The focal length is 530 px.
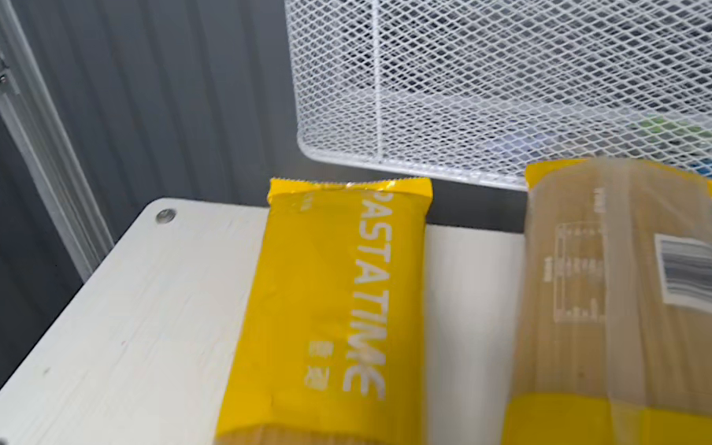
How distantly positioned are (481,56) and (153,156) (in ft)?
1.457

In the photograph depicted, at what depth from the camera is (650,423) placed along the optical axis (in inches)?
7.07

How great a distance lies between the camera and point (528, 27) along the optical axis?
0.276 metres

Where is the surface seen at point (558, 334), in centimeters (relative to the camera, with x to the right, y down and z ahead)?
(7.5, 4.1, 21.3)

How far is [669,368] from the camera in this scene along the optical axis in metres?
0.195

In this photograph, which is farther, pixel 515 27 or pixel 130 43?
pixel 130 43

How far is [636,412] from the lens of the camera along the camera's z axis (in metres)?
0.182

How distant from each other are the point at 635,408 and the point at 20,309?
2.364 ft

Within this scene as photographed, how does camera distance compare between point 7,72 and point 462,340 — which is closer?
point 462,340

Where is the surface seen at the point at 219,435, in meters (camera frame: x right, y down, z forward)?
(-0.052, 0.075, 0.188)

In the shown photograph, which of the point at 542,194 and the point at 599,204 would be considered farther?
the point at 542,194

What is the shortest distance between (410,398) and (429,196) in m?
0.127

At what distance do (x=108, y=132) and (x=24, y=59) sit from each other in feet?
0.385

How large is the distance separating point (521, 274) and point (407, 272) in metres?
0.062

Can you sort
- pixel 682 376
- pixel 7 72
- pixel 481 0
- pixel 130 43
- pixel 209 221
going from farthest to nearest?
pixel 7 72, pixel 130 43, pixel 209 221, pixel 481 0, pixel 682 376

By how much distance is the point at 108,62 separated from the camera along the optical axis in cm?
55.6

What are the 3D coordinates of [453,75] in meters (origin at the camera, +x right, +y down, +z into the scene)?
(0.049, -0.072, 0.302)

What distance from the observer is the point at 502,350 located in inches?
9.30

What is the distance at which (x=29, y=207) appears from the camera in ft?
2.125

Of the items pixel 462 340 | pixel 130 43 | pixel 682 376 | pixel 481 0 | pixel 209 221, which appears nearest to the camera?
pixel 682 376

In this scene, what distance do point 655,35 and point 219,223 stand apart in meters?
0.235

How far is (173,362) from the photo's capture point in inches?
9.38

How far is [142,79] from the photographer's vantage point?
1.815ft
